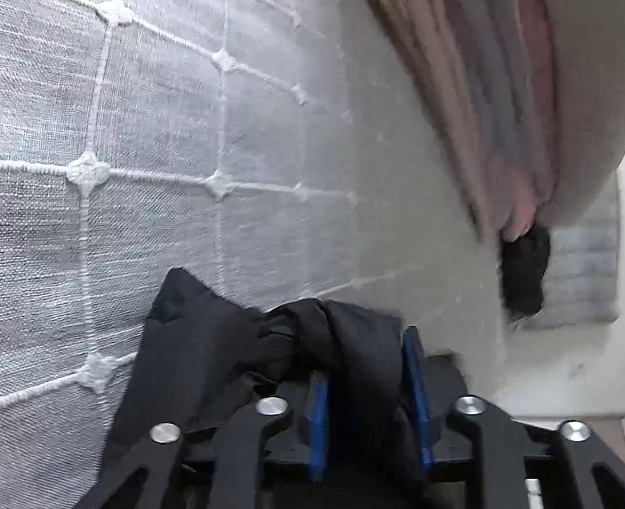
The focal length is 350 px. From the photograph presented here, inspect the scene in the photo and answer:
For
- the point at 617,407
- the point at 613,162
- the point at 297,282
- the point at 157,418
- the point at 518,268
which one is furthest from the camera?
the point at 617,407

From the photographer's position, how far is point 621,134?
423 millimetres

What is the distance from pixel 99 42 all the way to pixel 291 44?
14.8 cm

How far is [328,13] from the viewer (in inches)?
10.33

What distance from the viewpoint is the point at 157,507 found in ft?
0.16

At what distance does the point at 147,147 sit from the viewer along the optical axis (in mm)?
133

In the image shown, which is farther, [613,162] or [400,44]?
[613,162]

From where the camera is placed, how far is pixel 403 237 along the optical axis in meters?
0.39

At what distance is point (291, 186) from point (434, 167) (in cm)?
36.7

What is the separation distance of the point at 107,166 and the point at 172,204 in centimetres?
3.6

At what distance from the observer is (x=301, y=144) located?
229 mm

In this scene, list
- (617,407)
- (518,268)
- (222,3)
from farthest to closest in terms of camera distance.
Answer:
(617,407) > (518,268) > (222,3)

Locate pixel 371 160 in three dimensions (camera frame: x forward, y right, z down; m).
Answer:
(0.322, 0.054, -0.088)

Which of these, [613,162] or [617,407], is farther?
[617,407]

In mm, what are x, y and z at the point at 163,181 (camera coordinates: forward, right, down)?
(141, -65, -31)

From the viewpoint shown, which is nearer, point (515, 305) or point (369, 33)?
point (369, 33)

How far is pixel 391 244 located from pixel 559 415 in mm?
2308

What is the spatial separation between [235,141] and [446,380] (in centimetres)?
15.1

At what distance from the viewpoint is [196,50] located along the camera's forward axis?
0.15 metres

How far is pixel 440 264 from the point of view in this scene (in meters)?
0.53

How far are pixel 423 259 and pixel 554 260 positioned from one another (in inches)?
64.49

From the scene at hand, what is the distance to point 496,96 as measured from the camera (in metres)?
0.49

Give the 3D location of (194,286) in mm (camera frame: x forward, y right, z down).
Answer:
(136, -48, 13)
